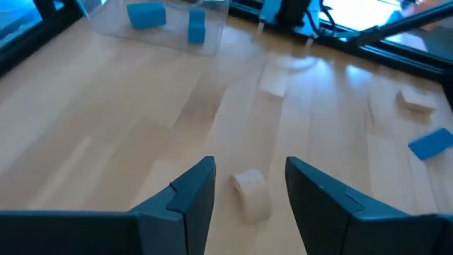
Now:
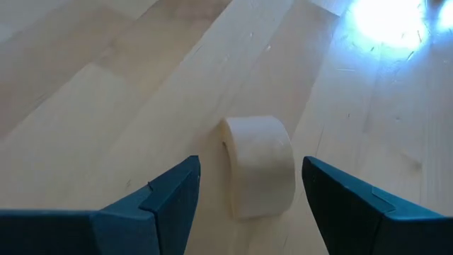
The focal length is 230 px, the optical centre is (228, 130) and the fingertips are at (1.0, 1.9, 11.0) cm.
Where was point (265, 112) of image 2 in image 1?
[251, 168]
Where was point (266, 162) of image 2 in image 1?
[257, 194]
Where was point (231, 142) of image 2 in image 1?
[239, 187]
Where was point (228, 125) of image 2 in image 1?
[235, 178]
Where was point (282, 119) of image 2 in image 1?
[260, 170]
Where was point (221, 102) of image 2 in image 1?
[227, 166]
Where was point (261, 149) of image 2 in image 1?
[253, 189]
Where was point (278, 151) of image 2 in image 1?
[261, 187]
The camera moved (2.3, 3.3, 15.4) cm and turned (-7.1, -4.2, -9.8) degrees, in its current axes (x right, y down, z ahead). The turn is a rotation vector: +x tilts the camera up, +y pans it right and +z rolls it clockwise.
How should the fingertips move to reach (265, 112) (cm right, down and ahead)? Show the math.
In image 1: (251, 168)
Lens distortion: small
Corrected for the turn = (251, 168) rotated by (7.1, 4.2, 9.8) degrees = (263, 144)
Disparity in y = 144 - 112 = 32 px
Pixels from centre = 144 - 130 = 14 px
Depth = (focal length * move down - pixels from centre * move ahead) / disparity = (230 * 3.3 - 14 * 15.4) / 32 = (759 - 215.6) / 32 = 543.4 / 32 = 17.0 cm
Right of the camera = (x - centre x) * depth / focal length = (265 - 228) * 17.0 / 230 = 2.7 cm
Down from the camera = (y - centre y) * depth / focal length = (112 - 130) * 17.0 / 230 = -1.3 cm
From the fingertips = (right, down, depth) - fingertips = (2.7, -1.3, 17.0) - (1.0, 1.9, 11.0) = (1.7, -3.2, 6.0) cm
Between the fingers? no
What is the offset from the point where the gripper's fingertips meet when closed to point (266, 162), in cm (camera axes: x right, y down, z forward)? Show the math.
In image 1: (257, 194)
Lens distortion: small
Corrected for the turn = (257, 194) rotated by (7.1, 4.2, 9.8) degrees = (264, 170)
Disparity in y = 170 - 162 = 8 px, too small to triangulate
Depth by eye ≈ 12.3 cm
Right of the camera = (x - centre x) * depth / focal length = (266 - 228) * 12.3 / 230 = 2.0 cm
Down from the camera = (y - centre y) * depth / focal length = (162 - 130) * 12.3 / 230 = 1.7 cm
From the fingertips = (right, down, depth) - fingertips = (2.0, 1.7, 12.3) - (1.0, 1.9, 11.0) = (1.0, -0.2, 1.3) cm
Between the fingers? maybe
